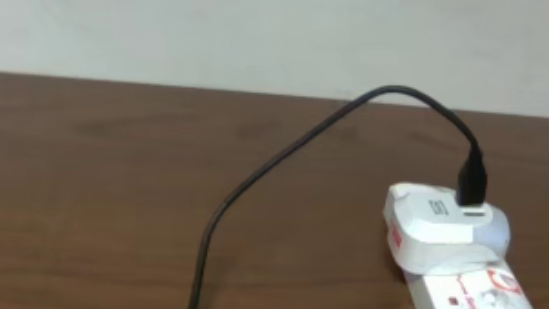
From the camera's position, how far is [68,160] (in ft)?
1.538

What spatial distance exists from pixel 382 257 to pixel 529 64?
338 millimetres

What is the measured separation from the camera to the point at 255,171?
477 millimetres

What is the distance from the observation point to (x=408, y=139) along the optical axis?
0.551 m

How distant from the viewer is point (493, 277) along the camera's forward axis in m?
0.329

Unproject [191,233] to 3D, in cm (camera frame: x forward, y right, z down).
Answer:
(40.0, -5.5, 5.4)

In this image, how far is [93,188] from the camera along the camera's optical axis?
438 mm

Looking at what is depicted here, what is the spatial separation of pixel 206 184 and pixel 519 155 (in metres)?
0.298

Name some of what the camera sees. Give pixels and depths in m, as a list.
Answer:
- white adapter [442, 224]: 0.333 m

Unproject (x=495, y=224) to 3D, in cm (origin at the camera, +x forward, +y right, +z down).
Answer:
(33.4, 12.8, 4.1)

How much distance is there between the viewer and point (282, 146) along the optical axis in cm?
52.0

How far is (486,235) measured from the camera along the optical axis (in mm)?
330

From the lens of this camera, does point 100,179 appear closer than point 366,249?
No

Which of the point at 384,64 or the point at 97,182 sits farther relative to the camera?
the point at 384,64

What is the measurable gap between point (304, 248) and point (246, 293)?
0.199 ft

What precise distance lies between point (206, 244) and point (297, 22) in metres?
0.290

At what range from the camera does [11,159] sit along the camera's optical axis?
18.30 inches
